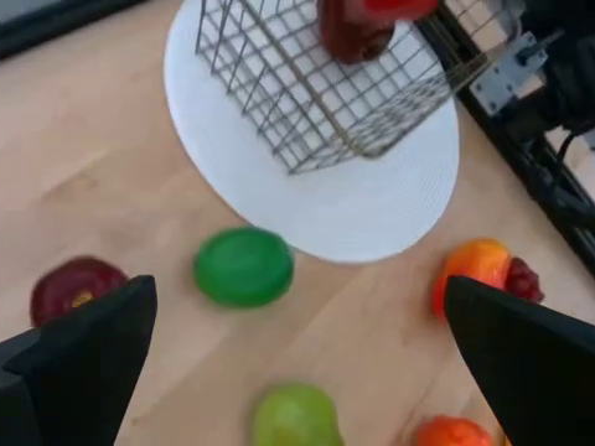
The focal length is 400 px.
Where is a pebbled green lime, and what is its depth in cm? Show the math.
Pixel: (243, 266)
Endpoints: (195, 266), (293, 266)
Span in the image = 293 - 195 = 98 px
Actual span ≈ 7.9 cm
Distance = focal length * actual span / span in the image = 400 * 7.9 / 98 = 32.2 cm
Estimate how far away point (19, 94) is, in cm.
33.2
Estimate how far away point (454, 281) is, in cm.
10.4
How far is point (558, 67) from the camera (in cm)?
46.1
